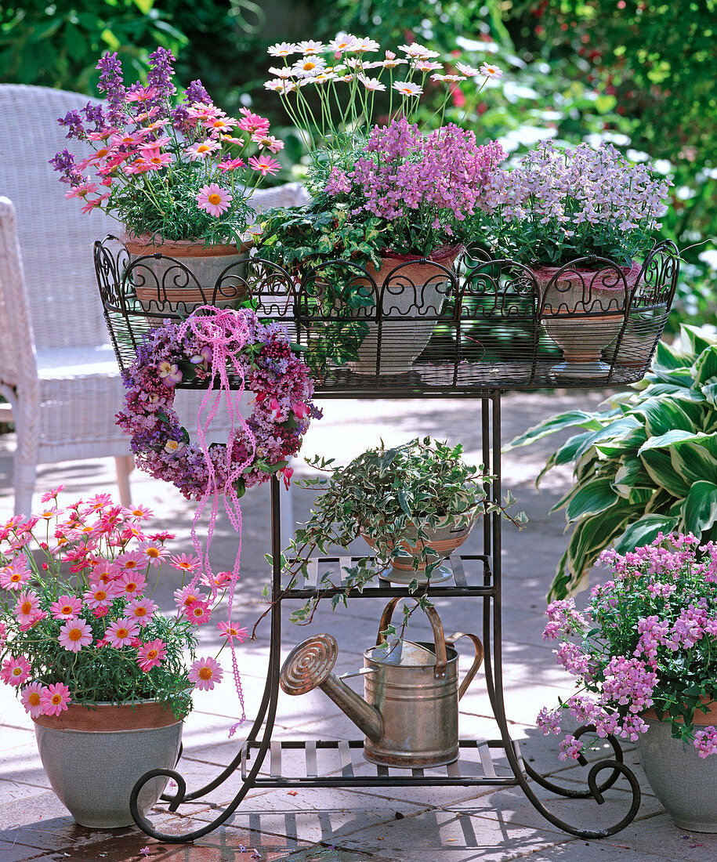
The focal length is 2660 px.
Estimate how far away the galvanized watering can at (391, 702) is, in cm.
332.5
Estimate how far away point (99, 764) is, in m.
3.271
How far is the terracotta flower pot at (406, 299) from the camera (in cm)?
321.0
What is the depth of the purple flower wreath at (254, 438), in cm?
314.3
